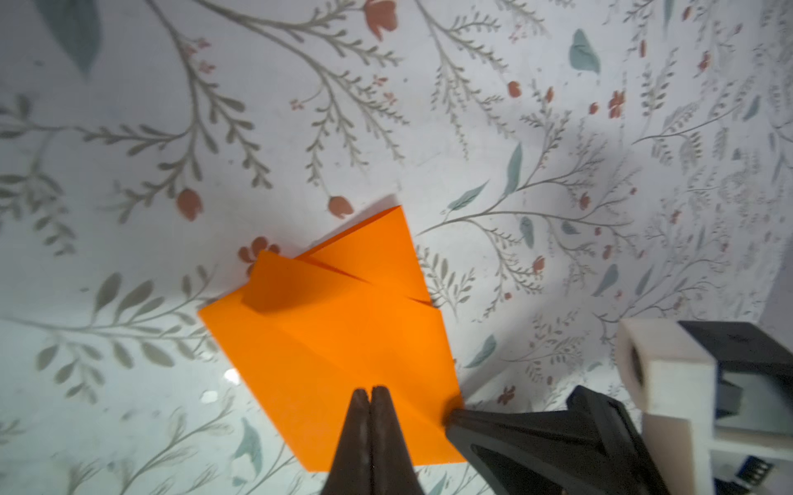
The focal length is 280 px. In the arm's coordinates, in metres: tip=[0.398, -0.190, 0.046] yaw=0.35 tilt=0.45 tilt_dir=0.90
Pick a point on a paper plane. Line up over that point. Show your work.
Paper plane: at (343, 338)
Where the gripper would land: (335, 337)
Error right in the picture: about 0.003 m
Error up in the picture: about -0.002 m
Picture right, in the arm's axes = (cos(yaw), sin(yaw)) = (cos(0.35), sin(0.35)) = (0.939, 0.343)
Picture up, in the arm's axes = (-sin(yaw), cos(yaw)) = (-0.343, 0.939)
Move = error right * picture right + error up * picture up = 0.003 * (0.939, 0.343) + (-0.002) * (-0.343, 0.939) = (0.004, -0.001) m
New position = tip + move = (0.398, -0.190) + (0.004, -0.001) = (0.402, -0.191) m
Length of the move = sqrt(0.004^2 + (-0.001)^2) = 0.004 m
Lined up before moving (within 0.02 m)? 0.004 < 0.02, so yes
